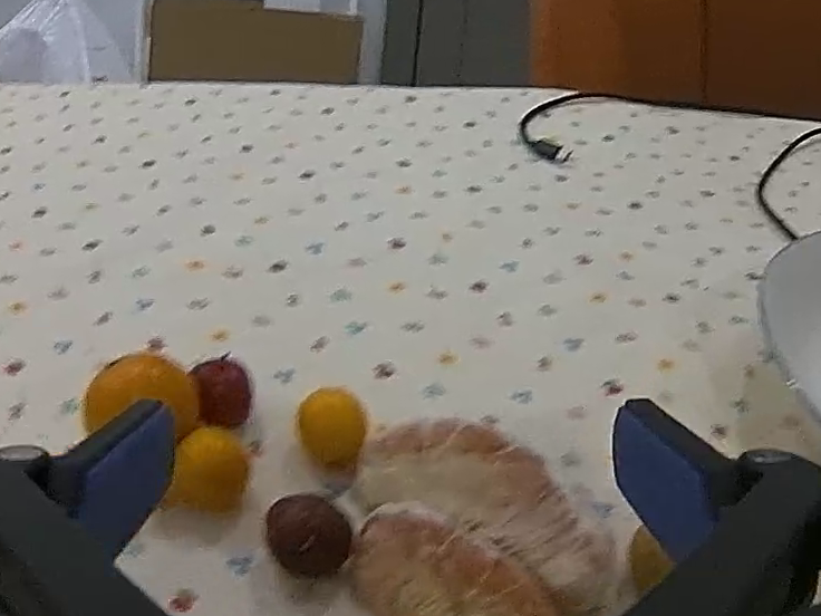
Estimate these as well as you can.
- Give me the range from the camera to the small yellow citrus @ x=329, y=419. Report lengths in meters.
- 0.264 meters
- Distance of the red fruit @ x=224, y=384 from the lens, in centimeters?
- 27.4 centimeters
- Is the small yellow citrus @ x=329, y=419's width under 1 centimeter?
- no
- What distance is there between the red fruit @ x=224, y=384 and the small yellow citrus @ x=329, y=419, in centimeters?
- 3.9 centimeters
